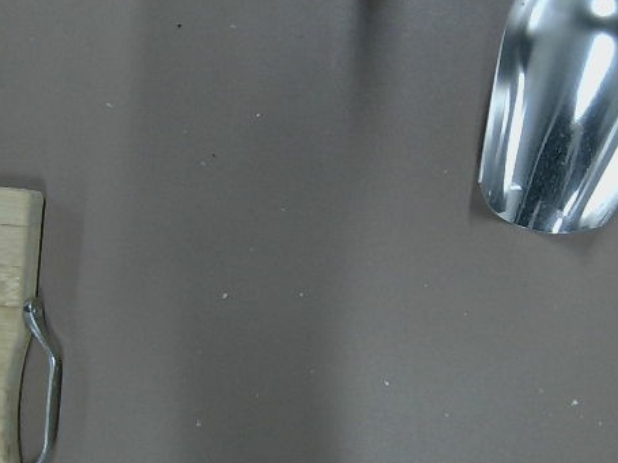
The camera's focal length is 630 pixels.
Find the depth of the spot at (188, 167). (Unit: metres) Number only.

0.355

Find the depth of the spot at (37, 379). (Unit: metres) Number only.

0.360

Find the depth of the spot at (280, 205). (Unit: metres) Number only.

0.348

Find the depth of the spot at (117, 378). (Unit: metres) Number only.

0.357

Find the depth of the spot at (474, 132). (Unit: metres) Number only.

0.336

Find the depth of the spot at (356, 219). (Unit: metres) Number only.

0.343

